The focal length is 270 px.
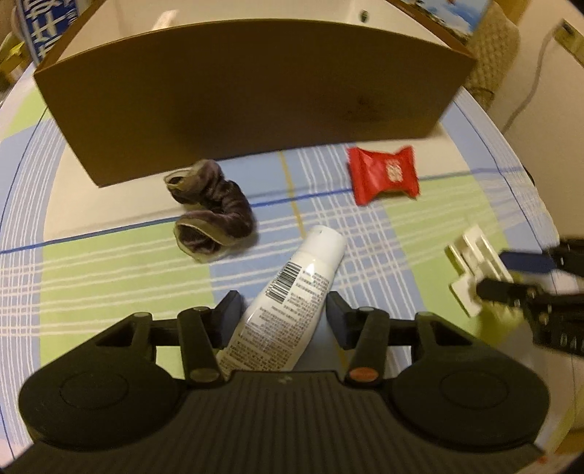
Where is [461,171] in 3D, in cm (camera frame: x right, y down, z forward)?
(19.9, -6.7, 25.5)

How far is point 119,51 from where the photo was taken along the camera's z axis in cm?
10.0

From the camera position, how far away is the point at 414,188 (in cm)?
21.6

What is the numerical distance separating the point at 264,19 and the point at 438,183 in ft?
0.717

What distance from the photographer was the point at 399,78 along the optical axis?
0.176m

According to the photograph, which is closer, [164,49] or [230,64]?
[164,49]

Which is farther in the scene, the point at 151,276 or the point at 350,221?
the point at 350,221

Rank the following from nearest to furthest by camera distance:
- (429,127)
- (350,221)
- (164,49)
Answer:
(164,49) → (350,221) → (429,127)

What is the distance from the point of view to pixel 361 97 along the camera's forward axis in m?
0.189

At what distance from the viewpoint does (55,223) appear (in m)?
0.168

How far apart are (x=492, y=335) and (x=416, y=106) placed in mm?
219

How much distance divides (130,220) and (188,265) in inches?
2.39

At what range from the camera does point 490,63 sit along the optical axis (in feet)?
1.692

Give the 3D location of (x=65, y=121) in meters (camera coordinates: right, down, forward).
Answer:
(-0.139, -0.070, 0.120)

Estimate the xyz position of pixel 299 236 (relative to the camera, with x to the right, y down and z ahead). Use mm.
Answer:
(11, 3, 195)

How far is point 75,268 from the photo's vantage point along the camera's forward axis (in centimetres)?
15.8

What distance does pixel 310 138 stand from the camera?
0.728ft

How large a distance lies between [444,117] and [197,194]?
330mm

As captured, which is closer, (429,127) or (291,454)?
(291,454)

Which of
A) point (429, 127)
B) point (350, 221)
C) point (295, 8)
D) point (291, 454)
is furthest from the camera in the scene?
point (295, 8)

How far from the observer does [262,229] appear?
0.194m

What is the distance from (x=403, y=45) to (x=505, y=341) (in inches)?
10.26

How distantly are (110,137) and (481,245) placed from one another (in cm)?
28.7
